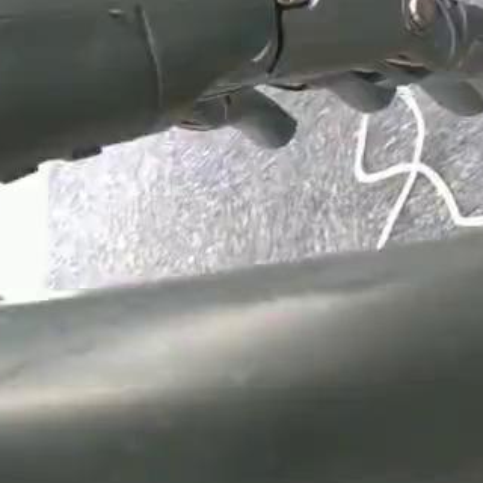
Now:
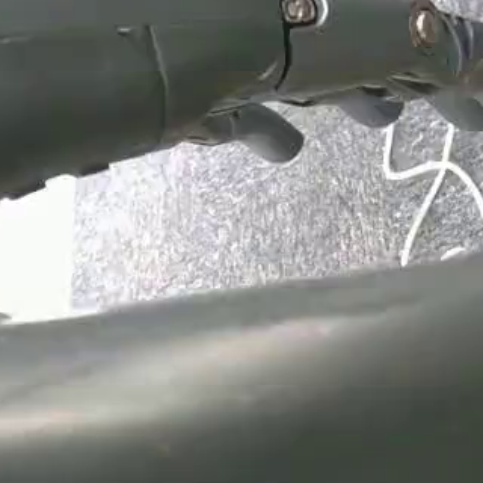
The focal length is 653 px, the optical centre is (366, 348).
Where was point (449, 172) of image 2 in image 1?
[420, 174]
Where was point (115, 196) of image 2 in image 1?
[89, 200]
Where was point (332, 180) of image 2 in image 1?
[306, 183]
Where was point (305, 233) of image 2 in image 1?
[280, 235]
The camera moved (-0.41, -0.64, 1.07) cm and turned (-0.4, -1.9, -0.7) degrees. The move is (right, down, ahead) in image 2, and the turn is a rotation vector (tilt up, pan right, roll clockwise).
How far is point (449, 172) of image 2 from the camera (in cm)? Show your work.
In image 1: (420, 174)
Lens distortion: small
Corrected for the turn = (420, 174) rotated by (0.4, 1.9, 0.7) degrees = (444, 169)
Disparity in x = 444 − 449 = -5 px, too small to triangulate
Estimated depth ≈ 77.3 cm
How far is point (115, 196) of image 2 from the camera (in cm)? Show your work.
In image 1: (89, 200)
Lens distortion: small
Corrected for the turn = (89, 200) rotated by (0.4, 1.9, 0.7) degrees = (116, 194)
Disparity in y = 194 − 196 = -2 px, too small to triangulate
Estimated depth ≈ 133.2 cm
